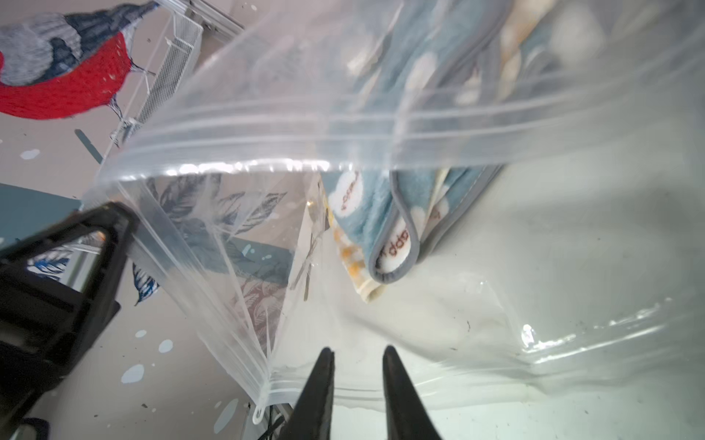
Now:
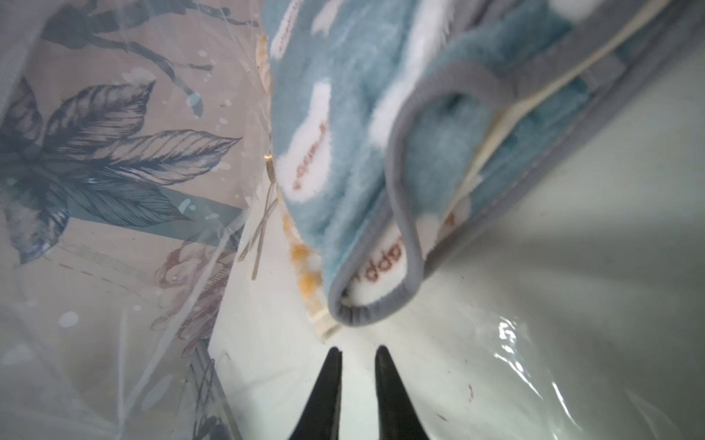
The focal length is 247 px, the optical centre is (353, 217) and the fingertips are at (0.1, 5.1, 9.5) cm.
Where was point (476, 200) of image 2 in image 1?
[450, 201]
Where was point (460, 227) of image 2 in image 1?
[443, 219]
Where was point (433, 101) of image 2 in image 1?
[408, 149]
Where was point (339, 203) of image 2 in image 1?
[370, 210]
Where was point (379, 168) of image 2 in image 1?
[388, 187]
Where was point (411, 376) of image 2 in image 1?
[429, 329]
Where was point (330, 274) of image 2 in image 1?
[368, 253]
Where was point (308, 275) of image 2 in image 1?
[354, 264]
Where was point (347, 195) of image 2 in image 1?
[373, 205]
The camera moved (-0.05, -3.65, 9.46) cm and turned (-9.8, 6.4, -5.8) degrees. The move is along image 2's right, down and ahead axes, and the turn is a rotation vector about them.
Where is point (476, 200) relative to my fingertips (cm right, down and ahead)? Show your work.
In image 1: (450, 201)
Lens distortion: small
Without the rotation = (450, 201) rotated by (9.8, -6.4, 5.8) degrees = (424, 168)
Disparity in x = 424 - 476 = -52 px
Pixels from centre = 424 - 353 = 71 px
Depth = (focal length × move right - pixels from centre × move ahead) / disparity = (247 × (-0.05) - 71 × 9.46) / (-52) = (-12.35 - 671.66) / (-52) = -684.01 / (-52) = 13.2 cm
Right of the camera = (x - centre x) × depth / focal length = (476 - 353) × 13.2 / 247 = 6.6 cm
Down from the camera = (y - centre y) × depth / focal length = (200 - 217) × 13.2 / 247 = -0.9 cm
Offset = (right, down, depth) - fingertips = (6.6, -0.9, 13.2) - (0.1, 5.1, 9.5) = (6.5, -6.0, 3.7) cm
Between the fingers? no
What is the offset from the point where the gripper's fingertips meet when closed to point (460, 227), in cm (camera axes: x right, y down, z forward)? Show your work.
In image 1: (443, 219)
Lens distortion: small
Without the rotation = (443, 219) rotated by (9.8, -6.4, 5.8) degrees = (415, 185)
Disparity in x = 415 - 460 = -45 px
Pixels from centre = 415 - 353 = 62 px
Depth = (focal length × move right - pixels from centre × move ahead) / disparity = (247 × (-0.05) - 62 × 9.46) / (-45) = (-12.35 - 586.52) / (-45) = -598.87 / (-45) = 13.3 cm
Right of the camera = (x - centre x) × depth / focal length = (460 - 353) × 13.3 / 247 = 5.8 cm
Down from the camera = (y - centre y) × depth / focal length = (227 - 217) × 13.3 / 247 = 0.5 cm
Offset = (right, down, depth) - fingertips = (5.8, 0.5, 13.3) - (0.1, 5.1, 9.5) = (5.7, -4.6, 3.8) cm
Between the fingers? no
